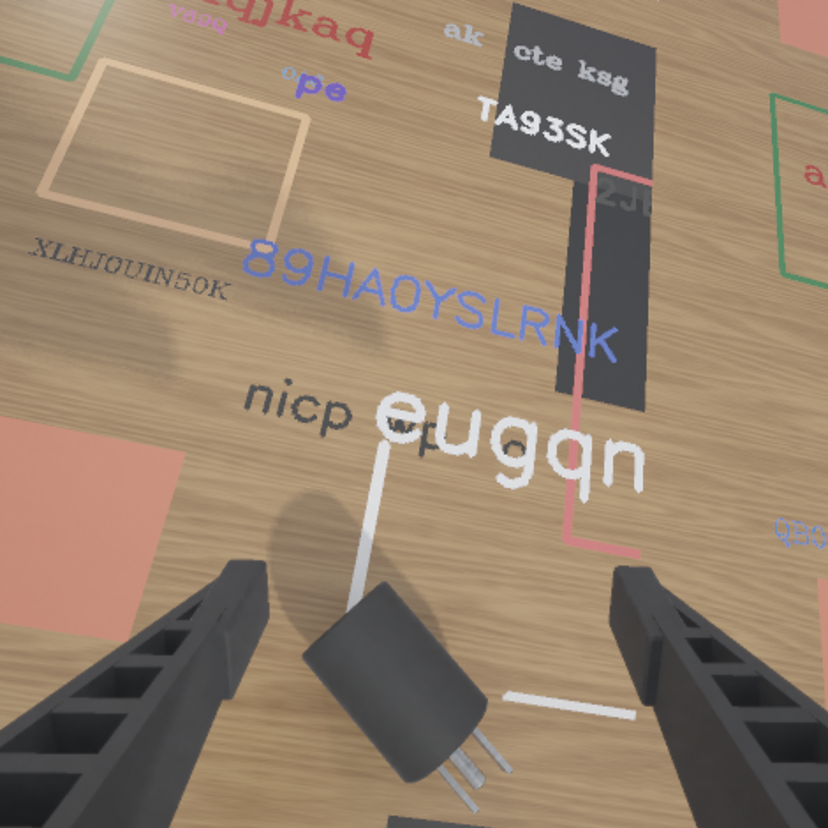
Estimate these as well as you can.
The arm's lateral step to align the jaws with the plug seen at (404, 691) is 0.9 cm left.
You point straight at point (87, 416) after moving 11.0 cm left and 1.2 cm up.
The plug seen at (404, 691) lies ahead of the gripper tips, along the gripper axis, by 2.7 cm.
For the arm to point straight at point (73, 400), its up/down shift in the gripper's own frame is 1.6 cm up.
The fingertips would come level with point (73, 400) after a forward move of 8.7 cm.
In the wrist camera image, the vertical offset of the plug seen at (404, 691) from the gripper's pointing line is 4.3 cm down.
